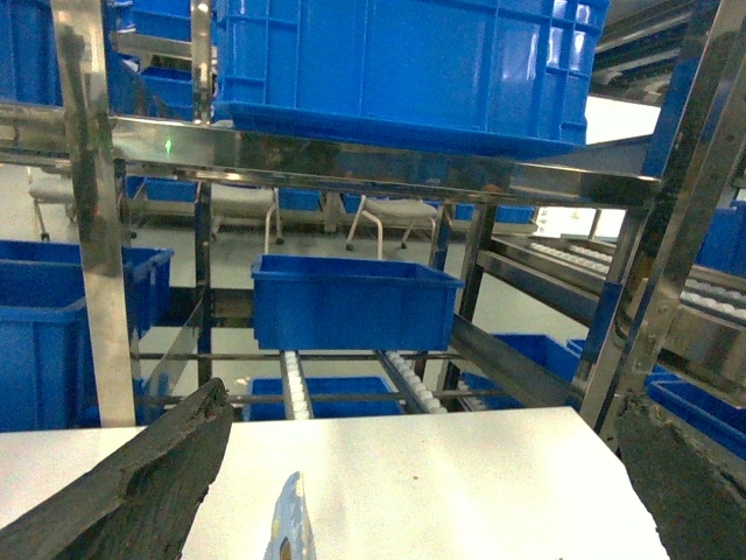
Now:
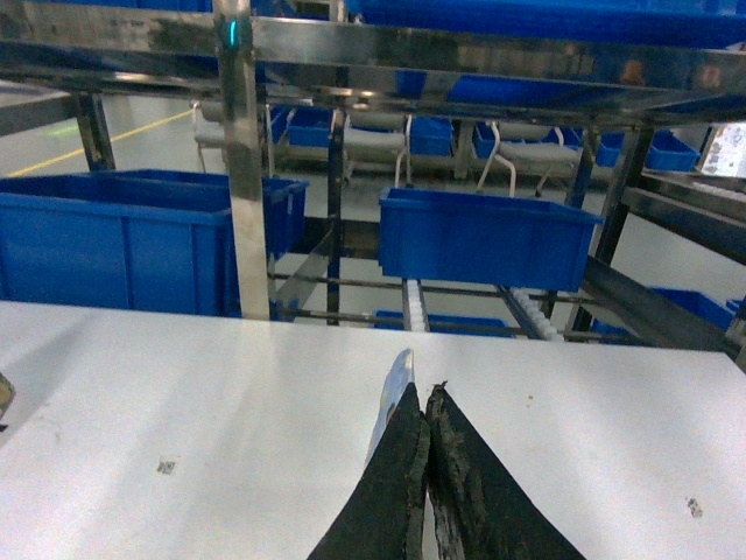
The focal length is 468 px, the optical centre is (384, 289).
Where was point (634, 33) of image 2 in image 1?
[477, 146]
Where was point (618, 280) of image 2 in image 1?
[480, 335]
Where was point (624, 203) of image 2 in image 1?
[479, 265]
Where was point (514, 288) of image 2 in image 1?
[390, 352]
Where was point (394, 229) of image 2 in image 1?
[268, 301]
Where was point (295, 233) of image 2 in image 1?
[160, 307]
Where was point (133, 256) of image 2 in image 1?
out of view
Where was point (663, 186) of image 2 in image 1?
[508, 249]
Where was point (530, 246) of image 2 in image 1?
[402, 311]
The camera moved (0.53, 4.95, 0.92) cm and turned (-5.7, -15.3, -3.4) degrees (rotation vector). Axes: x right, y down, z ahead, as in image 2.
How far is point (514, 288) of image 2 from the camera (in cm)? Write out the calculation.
In image 1: (390, 352)
Lens distortion: small
With the camera's turn undone = (390, 352) rotated by (5.7, 15.3, 3.4) degrees = (515, 310)
Shift in y = 310 - 288 = 22 px
Pixels from centre = 310 - 289 = 21 px
Depth = (focal length × move down - pixels from centre × move ahead) / shift = (468 × 4.95 - 21 × 0.92) / 22 = (2316.6 - 19.32) / 22 = 2297.28 / 22 = 104.4 cm
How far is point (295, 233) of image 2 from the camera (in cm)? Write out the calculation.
In image 1: (160, 307)
Lens distortion: small
With the camera's turn undone = (160, 307) rotated by (5.7, 15.3, 3.4) degrees = (300, 252)
Shift in y = 252 - 233 = 19 px
Pixels from centre = 252 - 289 = -37 px
Depth = (focal length × move down - pixels from centre × move ahead) / shift = (468 × 4.95 - (-37) × 0.92) / 19 = (2316.6 - (-34.04)) / 19 = 2350.64 / 19 = 123.7 cm
